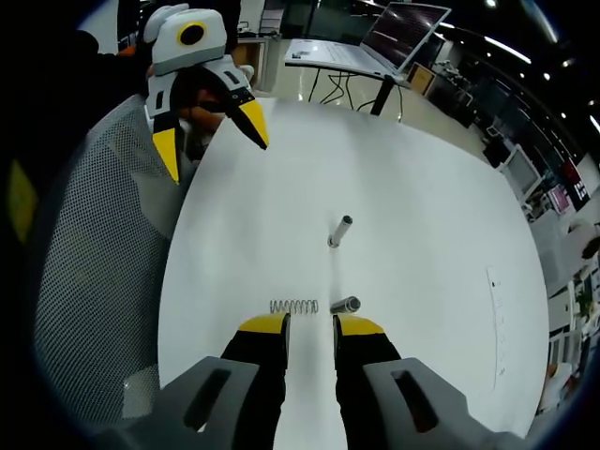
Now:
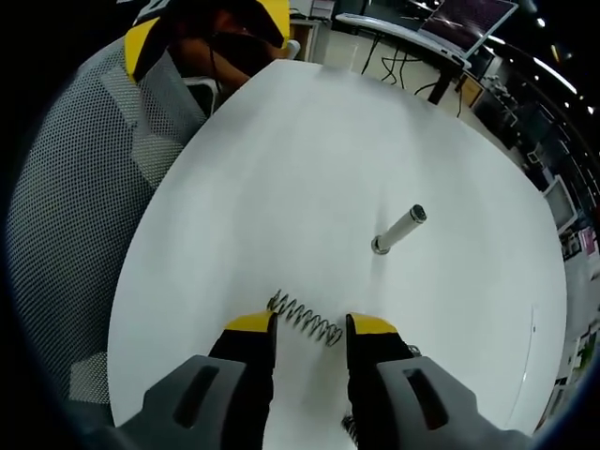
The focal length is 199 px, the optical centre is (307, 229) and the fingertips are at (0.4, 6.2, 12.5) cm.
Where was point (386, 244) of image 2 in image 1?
[336, 239]
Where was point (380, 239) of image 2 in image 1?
[332, 237]
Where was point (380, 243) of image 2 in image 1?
[332, 239]
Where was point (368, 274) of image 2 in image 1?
[328, 264]
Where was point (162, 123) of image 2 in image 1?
[161, 173]
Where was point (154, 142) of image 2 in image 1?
[160, 191]
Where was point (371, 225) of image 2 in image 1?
[326, 225]
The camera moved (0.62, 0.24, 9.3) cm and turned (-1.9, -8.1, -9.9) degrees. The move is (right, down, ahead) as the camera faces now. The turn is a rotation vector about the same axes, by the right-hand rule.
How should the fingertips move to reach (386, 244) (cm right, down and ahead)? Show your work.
Same point in image 1: (336, 239)
Lens distortion: too large to triangulate
Estimated depth: about 14.2 cm
Right of the camera: about 6.0 cm
Down from the camera: about 1.1 cm
Offset = (right, down, depth) - fingertips = (6.0, 1.1, 14.2) - (0.4, 6.2, 12.5) = (5.6, -5.1, 1.7) cm
Between the fingers? no
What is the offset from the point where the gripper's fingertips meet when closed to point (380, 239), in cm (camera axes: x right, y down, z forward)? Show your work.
Same point in image 1: (332, 237)
Lens distortion: too large to triangulate
Estimated depth: about 14.9 cm
Right of the camera: about 5.7 cm
Down from the camera: about 0.8 cm
Offset = (right, down, depth) - fingertips = (5.7, 0.8, 14.9) - (0.4, 6.2, 12.5) = (5.3, -5.4, 2.4) cm
Between the fingers? no
